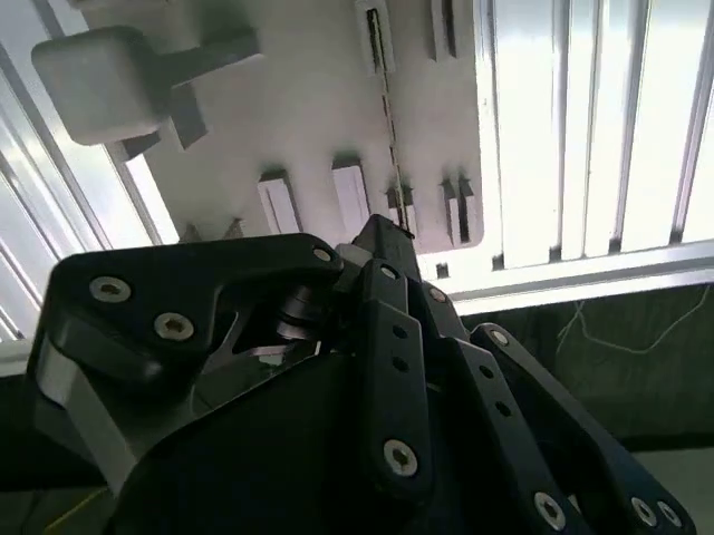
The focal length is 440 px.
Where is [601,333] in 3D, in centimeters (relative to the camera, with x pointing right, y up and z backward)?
(75.8, -21.4, -134.8)

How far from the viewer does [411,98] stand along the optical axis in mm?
253

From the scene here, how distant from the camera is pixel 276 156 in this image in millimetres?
274

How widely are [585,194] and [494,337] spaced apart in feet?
0.690

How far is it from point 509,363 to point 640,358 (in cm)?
156.9

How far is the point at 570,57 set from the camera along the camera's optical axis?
245mm

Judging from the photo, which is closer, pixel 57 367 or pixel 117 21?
pixel 57 367

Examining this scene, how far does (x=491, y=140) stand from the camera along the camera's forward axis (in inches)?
10.67

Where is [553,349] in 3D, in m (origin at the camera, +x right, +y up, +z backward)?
(0.626, -0.269, -1.386)

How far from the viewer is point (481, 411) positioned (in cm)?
8.2

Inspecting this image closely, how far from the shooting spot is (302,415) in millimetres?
74

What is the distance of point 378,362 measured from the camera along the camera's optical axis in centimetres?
8.2

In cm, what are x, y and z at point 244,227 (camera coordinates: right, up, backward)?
(-7.5, 2.5, -30.1)

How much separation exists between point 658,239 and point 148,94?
32.0 centimetres

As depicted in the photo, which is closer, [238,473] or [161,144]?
[238,473]

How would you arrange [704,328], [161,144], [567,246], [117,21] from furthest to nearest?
[704,328] → [567,246] → [161,144] → [117,21]

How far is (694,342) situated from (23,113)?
5.538 feet

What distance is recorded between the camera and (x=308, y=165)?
276mm

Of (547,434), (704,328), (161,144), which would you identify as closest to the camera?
(547,434)

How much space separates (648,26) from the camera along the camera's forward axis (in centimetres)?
23.4

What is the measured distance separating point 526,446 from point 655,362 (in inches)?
64.61

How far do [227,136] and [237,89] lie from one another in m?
0.029

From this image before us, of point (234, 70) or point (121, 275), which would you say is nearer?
point (121, 275)
